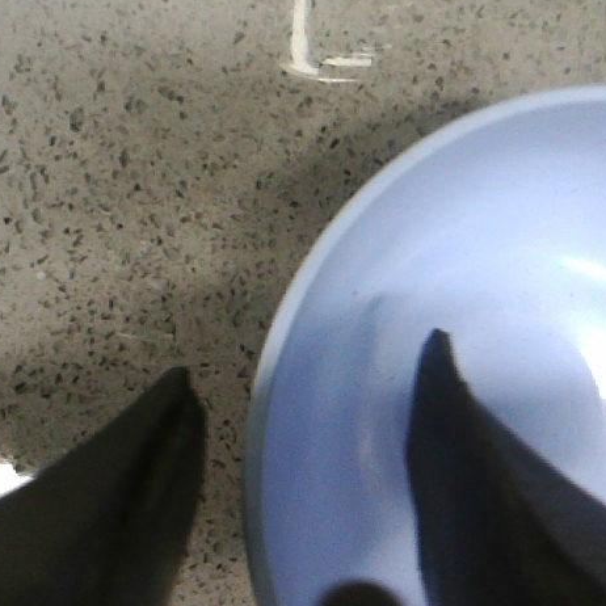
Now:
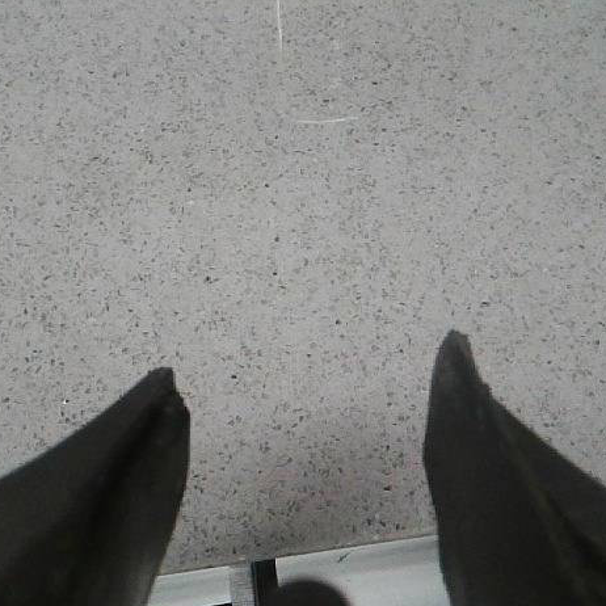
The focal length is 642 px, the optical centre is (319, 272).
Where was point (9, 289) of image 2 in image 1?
out of view
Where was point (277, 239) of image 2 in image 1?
out of view
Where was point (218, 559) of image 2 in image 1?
out of view
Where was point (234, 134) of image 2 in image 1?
hidden
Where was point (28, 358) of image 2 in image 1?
out of view
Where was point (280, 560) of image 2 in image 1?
out of view
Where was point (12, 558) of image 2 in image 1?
on the gripper
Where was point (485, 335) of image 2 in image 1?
out of view
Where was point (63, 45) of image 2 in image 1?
out of view
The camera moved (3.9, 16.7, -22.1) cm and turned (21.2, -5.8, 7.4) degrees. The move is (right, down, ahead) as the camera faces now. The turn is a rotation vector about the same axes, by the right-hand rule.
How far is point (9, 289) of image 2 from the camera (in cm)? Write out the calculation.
Match in image 1: out of view, so can't triangulate
Depth by eye ~ 31.0 cm
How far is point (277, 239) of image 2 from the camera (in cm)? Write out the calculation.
Match in image 1: out of view, so can't triangulate
Depth by eye ~ 32.5 cm
